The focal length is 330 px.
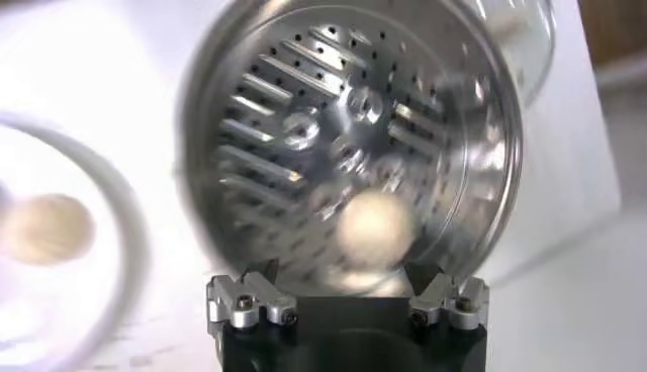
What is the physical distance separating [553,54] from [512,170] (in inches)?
16.30

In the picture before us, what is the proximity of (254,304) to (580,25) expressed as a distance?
2.507 ft

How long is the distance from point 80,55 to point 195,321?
38.4cm

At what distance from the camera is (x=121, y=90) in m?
0.431

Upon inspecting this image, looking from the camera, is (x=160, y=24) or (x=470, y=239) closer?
(x=470, y=239)

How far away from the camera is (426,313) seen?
0.145 m

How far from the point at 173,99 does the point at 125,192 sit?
0.455 feet

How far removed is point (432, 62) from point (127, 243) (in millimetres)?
440

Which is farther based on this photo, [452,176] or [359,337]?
[452,176]

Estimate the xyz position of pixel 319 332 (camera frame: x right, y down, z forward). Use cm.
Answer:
(-0.3, 6.0, 13.8)

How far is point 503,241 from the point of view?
1.929 feet

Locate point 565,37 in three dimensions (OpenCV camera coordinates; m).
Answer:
(0.434, -0.272, 0.598)

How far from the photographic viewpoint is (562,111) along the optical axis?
604 mm

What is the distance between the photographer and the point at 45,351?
421 millimetres

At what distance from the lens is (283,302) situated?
5.77 inches

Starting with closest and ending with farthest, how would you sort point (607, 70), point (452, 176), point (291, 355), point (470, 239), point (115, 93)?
point (291, 355) → point (470, 239) → point (452, 176) → point (115, 93) → point (607, 70)

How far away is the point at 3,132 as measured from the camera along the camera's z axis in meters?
0.402

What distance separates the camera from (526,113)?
0.584 metres

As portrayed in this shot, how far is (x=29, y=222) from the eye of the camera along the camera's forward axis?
0.409 m

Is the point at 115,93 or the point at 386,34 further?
the point at 115,93

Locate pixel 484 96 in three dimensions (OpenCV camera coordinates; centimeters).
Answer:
(16.9, -9.8, 35.4)

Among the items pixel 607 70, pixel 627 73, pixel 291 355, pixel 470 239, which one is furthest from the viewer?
pixel 607 70

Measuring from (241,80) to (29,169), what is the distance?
29.4 cm
